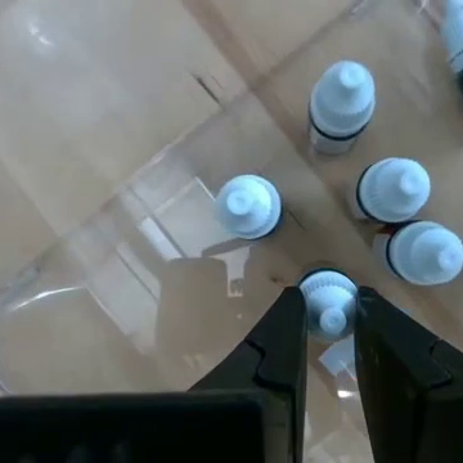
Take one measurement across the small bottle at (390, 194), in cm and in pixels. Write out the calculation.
True span ≈ 1.7 cm
Endpoints: (390, 158), (390, 221)
Apparent span = 221 - 158 = 63 px
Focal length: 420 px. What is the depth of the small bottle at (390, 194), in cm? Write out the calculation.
Depth = focal length * true span / apparent span = 420 * 1.7 / 63 = 11.3 cm
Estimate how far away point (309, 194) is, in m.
0.151
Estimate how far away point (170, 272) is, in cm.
15.2
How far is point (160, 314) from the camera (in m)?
0.152
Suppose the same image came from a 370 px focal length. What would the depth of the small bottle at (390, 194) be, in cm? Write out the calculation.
Depth = focal length * true span / apparent span = 370 * 1.7 / 63 = 10.0 cm
